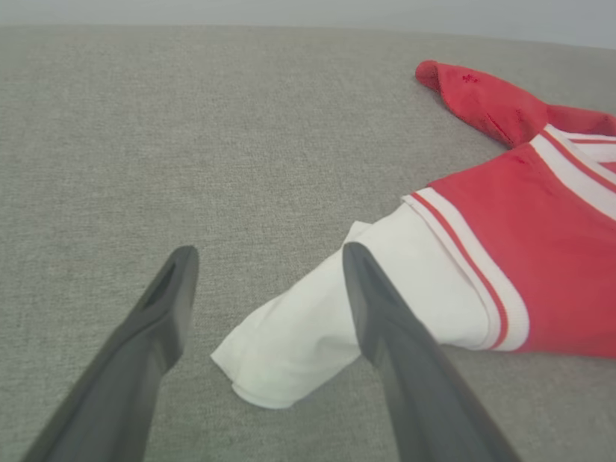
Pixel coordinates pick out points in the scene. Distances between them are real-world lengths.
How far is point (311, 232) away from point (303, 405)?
0.284 feet

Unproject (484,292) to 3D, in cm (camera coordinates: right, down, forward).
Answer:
(7.4, 2.6, 15.7)

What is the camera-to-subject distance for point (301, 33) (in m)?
0.35

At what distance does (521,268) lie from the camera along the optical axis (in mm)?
166

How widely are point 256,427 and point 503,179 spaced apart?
0.559 feet

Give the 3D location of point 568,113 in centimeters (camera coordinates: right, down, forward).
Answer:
(17.8, -8.1, 25.4)

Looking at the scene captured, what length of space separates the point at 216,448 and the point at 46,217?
14.2 cm

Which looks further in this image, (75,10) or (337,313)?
(75,10)

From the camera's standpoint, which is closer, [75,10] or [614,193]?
[614,193]

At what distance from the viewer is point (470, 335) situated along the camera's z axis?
15.5cm

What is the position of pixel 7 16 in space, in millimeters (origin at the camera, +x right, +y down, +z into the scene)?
(-411, -295, 461)

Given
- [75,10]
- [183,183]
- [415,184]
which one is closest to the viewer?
[183,183]

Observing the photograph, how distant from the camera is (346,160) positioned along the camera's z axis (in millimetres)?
237

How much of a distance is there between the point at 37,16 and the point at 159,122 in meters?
0.42

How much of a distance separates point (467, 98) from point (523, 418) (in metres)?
0.22

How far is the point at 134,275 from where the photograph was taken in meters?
0.17

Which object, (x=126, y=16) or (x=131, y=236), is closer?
(x=131, y=236)

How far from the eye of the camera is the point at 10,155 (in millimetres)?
203

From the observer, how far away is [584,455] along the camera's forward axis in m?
0.16

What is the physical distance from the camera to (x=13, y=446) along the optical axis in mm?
127

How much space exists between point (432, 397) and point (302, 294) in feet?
0.30

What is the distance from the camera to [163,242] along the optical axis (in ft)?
0.60

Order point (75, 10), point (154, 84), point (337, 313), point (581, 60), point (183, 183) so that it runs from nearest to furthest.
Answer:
point (337, 313) → point (183, 183) → point (154, 84) → point (581, 60) → point (75, 10)
